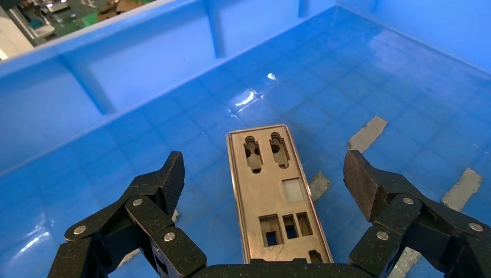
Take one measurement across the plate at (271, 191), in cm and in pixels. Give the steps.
Physical size: about 4.6 cm
Edge pixels: (236, 203), (309, 192)
Size in the image = sqrt((309 - 236)^2 + (203 - 192)^2) = 74 px
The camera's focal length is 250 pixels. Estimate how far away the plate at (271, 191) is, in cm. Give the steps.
Distance from the camera = focal length * physical size / size in the image = 250 * 4.6 / 74 = 15.5 cm
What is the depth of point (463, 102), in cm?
22.0
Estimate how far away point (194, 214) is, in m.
0.169
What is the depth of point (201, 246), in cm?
15.7
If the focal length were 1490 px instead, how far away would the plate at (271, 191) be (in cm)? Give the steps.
Distance from the camera = focal length * physical size / size in the image = 1490 * 4.6 / 74 = 92.6 cm
